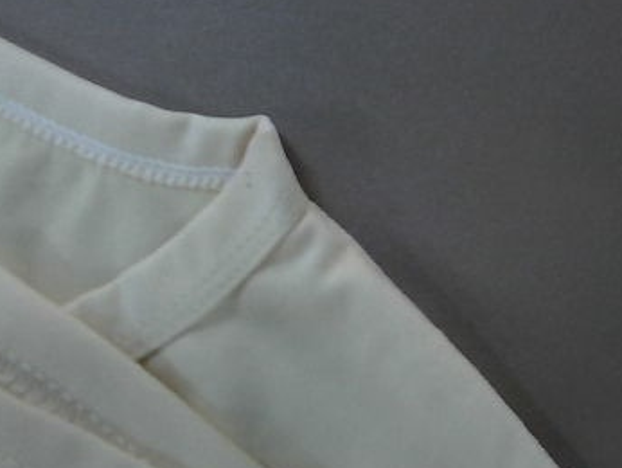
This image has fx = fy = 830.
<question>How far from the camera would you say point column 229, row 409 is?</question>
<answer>7.1 in</answer>
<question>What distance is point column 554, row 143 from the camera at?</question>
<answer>6.9 in</answer>
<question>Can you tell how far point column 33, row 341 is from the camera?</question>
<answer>7.3 in</answer>
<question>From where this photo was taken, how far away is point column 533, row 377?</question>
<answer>6.8 in</answer>
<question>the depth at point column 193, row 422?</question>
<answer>7.0 in</answer>
